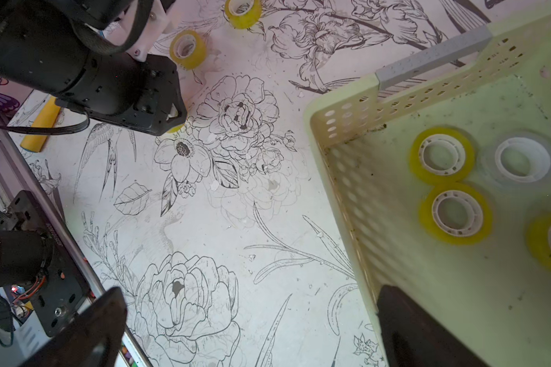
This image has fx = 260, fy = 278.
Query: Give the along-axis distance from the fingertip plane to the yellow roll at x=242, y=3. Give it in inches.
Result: 14.0 in more.
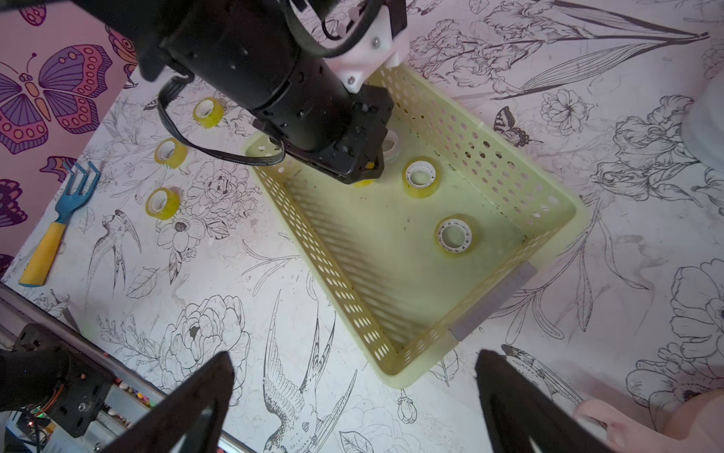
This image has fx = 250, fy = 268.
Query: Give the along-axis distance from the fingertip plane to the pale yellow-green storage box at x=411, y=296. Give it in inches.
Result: 6.4 in more.
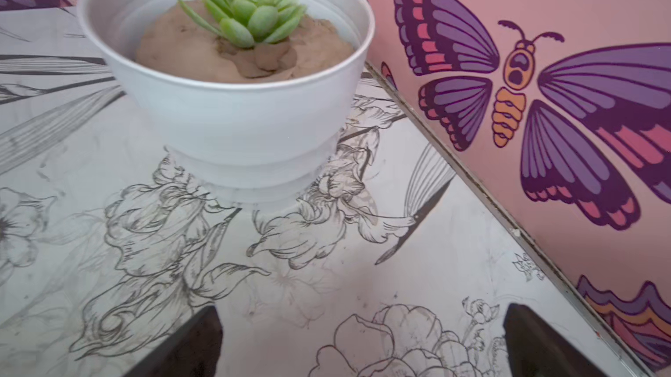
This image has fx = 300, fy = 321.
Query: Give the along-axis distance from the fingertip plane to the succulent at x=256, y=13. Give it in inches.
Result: 3.1 in more.
